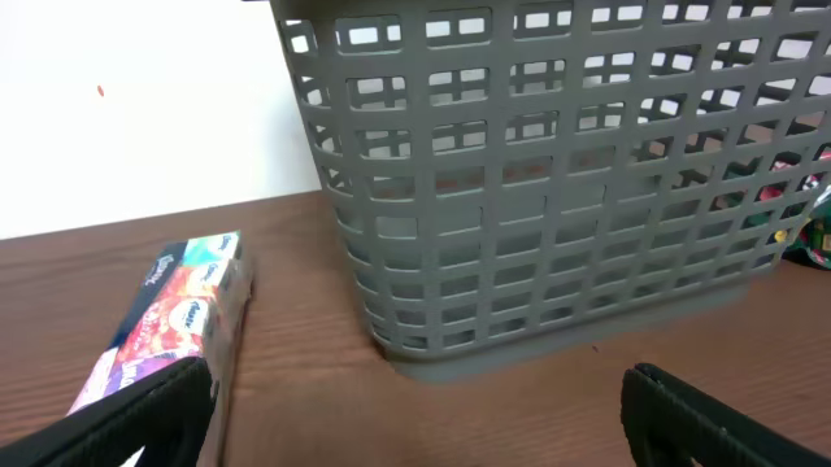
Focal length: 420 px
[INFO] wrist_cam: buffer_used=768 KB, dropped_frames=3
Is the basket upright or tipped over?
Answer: Standing upright
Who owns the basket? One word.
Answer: Unknown
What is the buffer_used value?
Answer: The buffer_used value is 768 KB.
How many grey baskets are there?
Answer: There is one grey basket.
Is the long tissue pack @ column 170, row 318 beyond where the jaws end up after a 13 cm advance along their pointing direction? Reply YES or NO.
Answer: YES.
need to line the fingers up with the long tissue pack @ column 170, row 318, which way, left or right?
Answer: Left.
